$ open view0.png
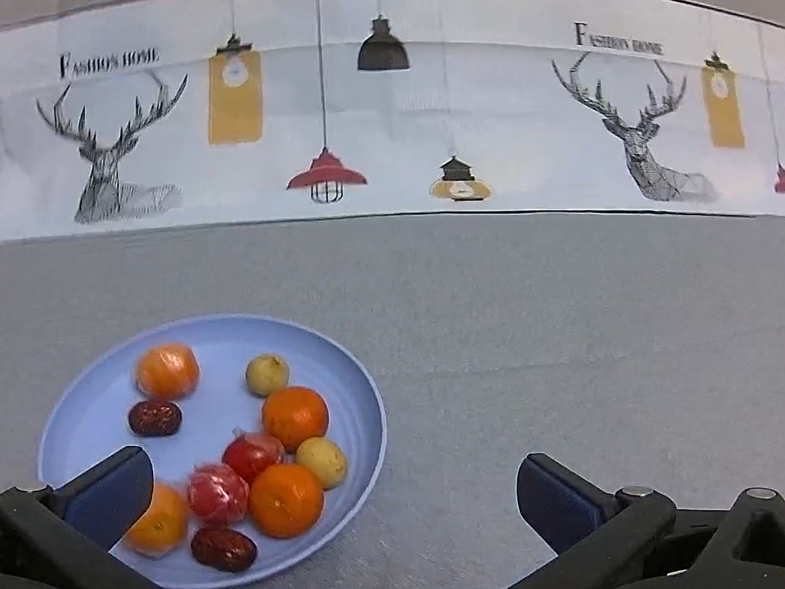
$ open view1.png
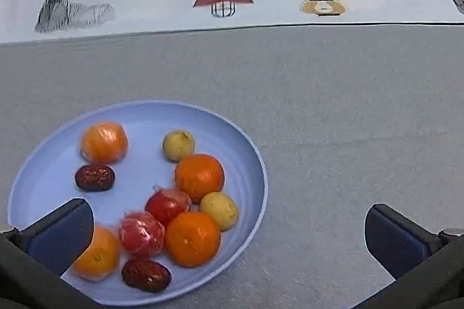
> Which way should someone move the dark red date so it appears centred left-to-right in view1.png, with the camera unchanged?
Right
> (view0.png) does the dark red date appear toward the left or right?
Left
